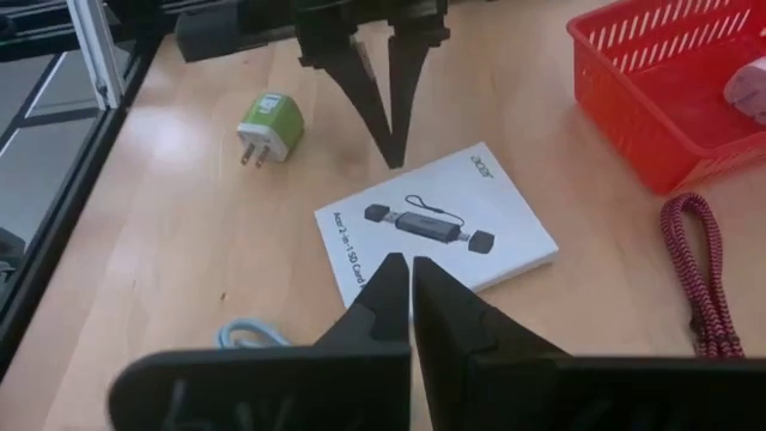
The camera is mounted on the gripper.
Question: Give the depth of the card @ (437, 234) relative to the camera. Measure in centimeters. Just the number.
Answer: 22.1

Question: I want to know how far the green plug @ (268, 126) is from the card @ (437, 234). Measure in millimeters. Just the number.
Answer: 139

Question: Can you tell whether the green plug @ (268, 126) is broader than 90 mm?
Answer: No

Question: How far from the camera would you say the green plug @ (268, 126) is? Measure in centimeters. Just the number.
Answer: 26.9

